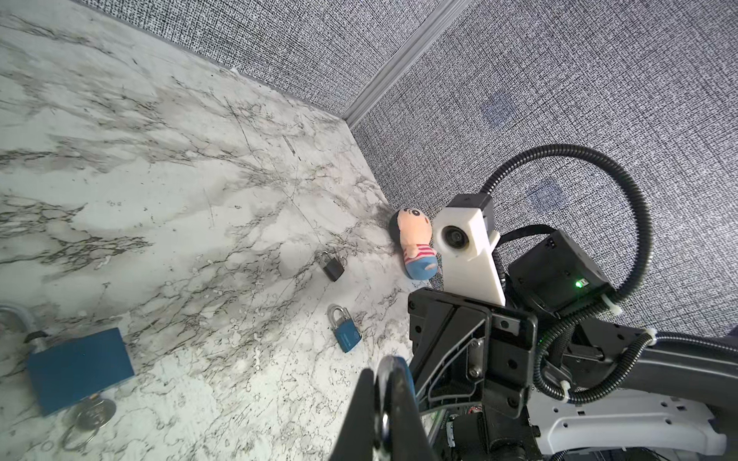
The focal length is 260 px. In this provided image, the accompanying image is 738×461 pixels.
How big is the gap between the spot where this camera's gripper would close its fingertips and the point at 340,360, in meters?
0.297

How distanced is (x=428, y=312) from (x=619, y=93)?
2.158 ft

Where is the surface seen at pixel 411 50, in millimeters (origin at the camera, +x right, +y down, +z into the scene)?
(88, -485, 719)

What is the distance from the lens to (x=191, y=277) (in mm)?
273

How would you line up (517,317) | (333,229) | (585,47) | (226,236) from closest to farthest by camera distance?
(517,317) → (226,236) → (333,229) → (585,47)

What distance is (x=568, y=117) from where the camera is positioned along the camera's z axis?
1.909 ft

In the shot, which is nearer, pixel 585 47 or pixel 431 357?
pixel 431 357

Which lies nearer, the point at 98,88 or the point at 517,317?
the point at 517,317

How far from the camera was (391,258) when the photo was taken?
1.981 ft

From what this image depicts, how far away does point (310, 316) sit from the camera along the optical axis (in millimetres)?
361

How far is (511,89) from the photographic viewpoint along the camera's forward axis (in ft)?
2.062

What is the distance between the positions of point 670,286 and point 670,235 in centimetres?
10.0

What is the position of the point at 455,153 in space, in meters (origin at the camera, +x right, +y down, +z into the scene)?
(0.205, -0.211, 0.706)

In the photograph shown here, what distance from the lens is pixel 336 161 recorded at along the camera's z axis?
2.053 ft

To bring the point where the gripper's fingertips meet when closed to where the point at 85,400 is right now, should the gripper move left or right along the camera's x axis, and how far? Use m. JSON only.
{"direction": "left", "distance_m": 0.207}

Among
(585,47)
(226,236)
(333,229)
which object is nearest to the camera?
(226,236)

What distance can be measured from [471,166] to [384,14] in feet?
1.317

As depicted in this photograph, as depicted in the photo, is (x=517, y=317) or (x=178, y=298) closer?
(x=517, y=317)

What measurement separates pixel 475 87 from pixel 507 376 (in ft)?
2.217

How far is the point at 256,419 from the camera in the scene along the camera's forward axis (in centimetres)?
25.6

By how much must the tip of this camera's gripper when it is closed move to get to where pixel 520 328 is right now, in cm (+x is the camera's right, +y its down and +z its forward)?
(10.5, 1.3, 9.9)

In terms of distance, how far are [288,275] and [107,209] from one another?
0.193 meters

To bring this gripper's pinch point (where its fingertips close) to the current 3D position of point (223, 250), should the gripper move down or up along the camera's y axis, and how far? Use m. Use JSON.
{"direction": "up", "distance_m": 0.035}

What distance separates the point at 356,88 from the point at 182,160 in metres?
0.571

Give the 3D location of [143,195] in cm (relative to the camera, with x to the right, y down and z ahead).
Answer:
(-25.4, -4.1, 27.6)

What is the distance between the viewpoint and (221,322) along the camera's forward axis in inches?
10.79

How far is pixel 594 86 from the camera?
55.5 cm
